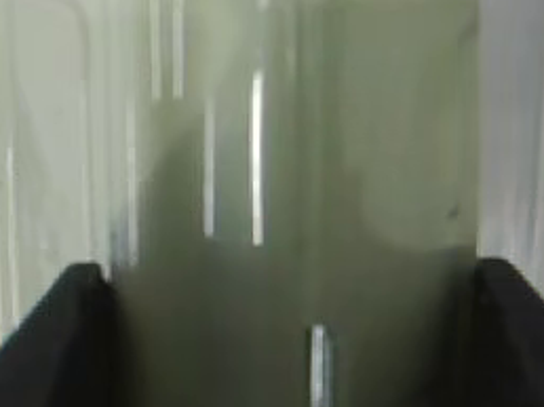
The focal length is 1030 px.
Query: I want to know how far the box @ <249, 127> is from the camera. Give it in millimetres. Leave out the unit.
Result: 88
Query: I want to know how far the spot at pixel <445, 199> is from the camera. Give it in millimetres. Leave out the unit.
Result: 95
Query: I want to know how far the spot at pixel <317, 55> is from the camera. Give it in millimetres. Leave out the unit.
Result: 84
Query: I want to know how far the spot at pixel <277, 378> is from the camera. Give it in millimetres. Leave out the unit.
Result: 94
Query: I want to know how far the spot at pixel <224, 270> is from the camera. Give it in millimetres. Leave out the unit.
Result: 93
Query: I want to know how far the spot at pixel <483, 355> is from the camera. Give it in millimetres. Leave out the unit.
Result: 99
